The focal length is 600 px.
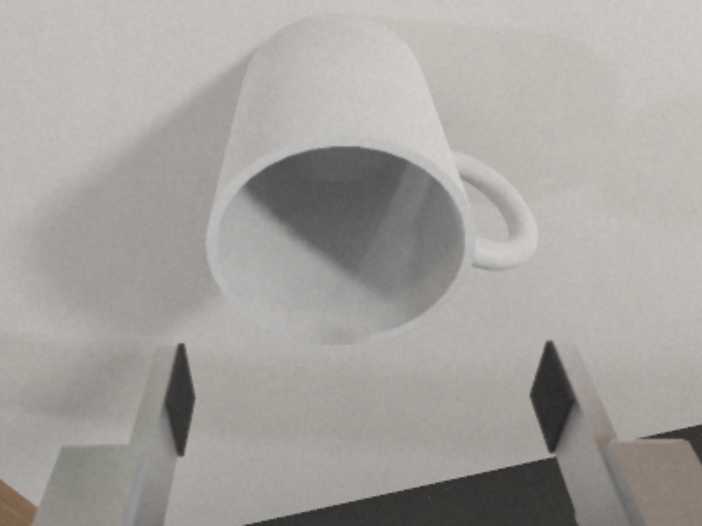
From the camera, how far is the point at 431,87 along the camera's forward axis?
0.808 ft

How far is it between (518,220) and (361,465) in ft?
0.869

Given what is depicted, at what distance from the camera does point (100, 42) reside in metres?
0.227

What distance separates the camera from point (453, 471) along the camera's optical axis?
43.5cm

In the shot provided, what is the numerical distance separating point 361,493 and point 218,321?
0.196m

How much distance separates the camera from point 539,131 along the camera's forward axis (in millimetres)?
262

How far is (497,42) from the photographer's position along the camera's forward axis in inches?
9.25

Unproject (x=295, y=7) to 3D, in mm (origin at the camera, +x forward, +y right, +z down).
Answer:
(222, -21, -97)

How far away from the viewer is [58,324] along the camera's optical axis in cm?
32.7

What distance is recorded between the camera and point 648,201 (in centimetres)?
29.0

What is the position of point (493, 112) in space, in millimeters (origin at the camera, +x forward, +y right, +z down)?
(255, 61, -65)

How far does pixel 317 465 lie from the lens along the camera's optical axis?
1.395 feet
